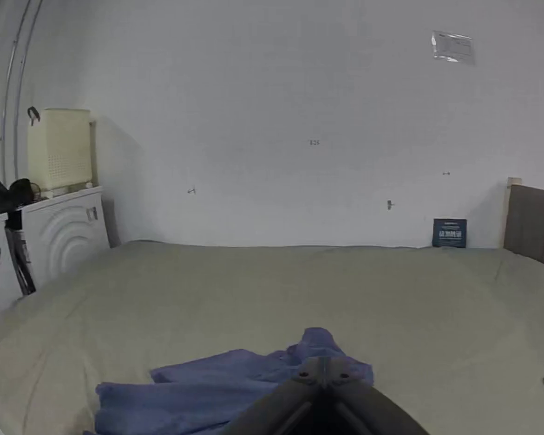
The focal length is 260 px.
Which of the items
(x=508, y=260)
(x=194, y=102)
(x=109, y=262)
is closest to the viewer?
(x=508, y=260)

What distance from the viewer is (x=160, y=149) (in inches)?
53.63

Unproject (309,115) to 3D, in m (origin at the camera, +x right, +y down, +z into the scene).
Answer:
(0.151, -0.460, 1.133)

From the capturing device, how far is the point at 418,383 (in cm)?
33.4

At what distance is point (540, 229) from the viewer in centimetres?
61.3

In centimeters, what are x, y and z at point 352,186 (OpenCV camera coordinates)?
(35.7, -14.4, 114.1)

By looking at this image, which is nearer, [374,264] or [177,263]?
[374,264]

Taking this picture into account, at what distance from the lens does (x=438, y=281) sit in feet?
2.24

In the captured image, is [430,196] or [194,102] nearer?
[430,196]

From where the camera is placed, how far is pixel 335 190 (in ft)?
3.82

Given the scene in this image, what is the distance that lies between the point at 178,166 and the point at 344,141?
84.9 centimetres

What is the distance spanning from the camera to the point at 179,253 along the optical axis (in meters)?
1.20

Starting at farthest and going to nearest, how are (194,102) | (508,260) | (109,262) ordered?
(194,102) > (109,262) > (508,260)

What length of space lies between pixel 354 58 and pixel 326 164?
519mm

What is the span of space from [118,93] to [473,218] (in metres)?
2.10

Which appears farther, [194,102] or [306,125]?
[194,102]

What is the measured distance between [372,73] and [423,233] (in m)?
0.79

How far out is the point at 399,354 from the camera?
1.354 ft

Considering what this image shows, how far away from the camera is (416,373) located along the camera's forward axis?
0.35 meters

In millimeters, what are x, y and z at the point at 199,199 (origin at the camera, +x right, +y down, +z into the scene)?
(-379, -97, 1350)

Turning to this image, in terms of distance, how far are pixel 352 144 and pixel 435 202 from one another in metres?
0.47

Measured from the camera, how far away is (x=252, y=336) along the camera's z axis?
0.53m

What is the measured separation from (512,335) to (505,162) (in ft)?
3.19
